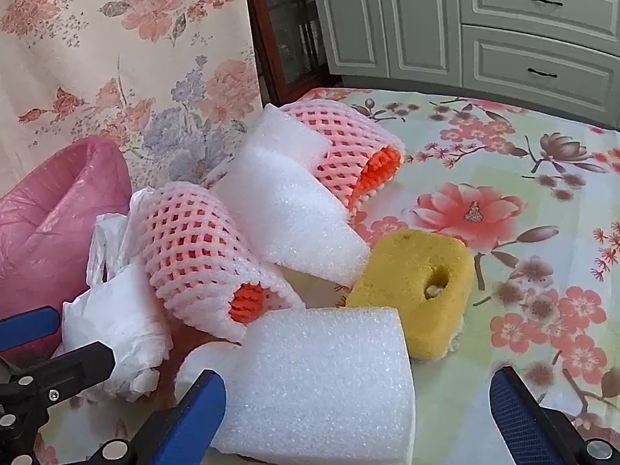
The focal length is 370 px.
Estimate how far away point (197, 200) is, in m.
0.18
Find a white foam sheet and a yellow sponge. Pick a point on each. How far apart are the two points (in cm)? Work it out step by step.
White foam sheet: pixel (291, 221), depth ~ 16.3 cm
Yellow sponge: pixel (421, 274), depth ~ 18.2 cm
Gap in the image plane ~ 6.6 cm
Depth gap = 18.2 - 16.3 = 1.9 cm
Straight-line distance = sqrt(gap in the image plane**2 + depth gap**2) = sqrt(6.6**2 + 1.9**2) = 6.9 cm
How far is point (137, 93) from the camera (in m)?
0.43
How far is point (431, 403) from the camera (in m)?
0.17
